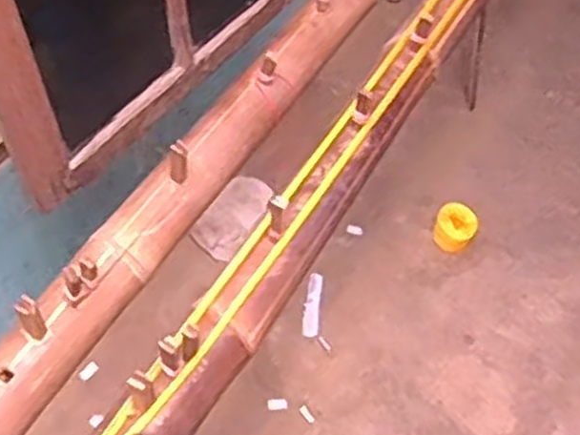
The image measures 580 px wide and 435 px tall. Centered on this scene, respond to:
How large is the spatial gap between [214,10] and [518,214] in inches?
36.43

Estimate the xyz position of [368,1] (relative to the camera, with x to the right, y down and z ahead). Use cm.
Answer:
(9.6, -26.8, 92.6)

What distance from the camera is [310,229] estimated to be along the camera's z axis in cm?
74.7

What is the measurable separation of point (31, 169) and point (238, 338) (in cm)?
39.9

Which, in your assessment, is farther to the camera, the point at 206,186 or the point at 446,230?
the point at 446,230

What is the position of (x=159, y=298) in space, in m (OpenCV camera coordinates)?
(-0.274, 0.162, 1.628)

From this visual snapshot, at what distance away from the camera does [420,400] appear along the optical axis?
158.8 centimetres

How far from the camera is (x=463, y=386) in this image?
161.3 cm

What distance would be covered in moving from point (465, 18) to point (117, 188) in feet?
2.250

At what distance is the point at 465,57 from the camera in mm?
2004

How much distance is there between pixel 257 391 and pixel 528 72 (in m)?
1.120

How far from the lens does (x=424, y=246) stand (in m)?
1.762

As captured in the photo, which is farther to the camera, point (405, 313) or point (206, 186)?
point (405, 313)

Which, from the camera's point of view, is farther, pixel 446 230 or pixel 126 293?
pixel 446 230

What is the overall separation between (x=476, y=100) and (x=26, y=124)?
4.397 feet

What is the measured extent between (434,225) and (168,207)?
1090mm

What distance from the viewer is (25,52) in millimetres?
819

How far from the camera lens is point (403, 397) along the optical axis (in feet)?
5.223

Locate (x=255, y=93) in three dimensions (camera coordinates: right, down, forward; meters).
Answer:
(-0.038, -0.137, 0.818)

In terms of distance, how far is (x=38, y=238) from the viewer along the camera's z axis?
1257mm

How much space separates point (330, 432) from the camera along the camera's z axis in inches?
60.13
